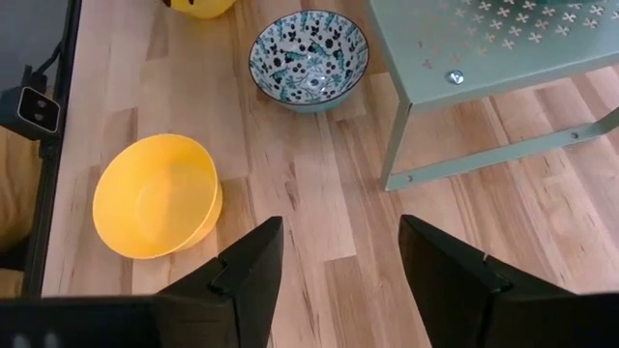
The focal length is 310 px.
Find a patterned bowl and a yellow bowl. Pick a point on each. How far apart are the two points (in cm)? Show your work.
Patterned bowl: pixel (308, 56), depth ≈ 36.0 cm
Yellow bowl: pixel (158, 193), depth ≈ 33.2 cm
Gap across the image ≈ 22.3 cm
Depth gap = 36.0 - 33.2 = 2.8 cm
Total distance = sqrt(gap across the image^2 + depth gap^2) = sqrt(22.3^2 + 2.8^2) = 22.5 cm
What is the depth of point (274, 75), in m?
0.346
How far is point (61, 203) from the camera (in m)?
0.345
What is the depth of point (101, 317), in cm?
3.5
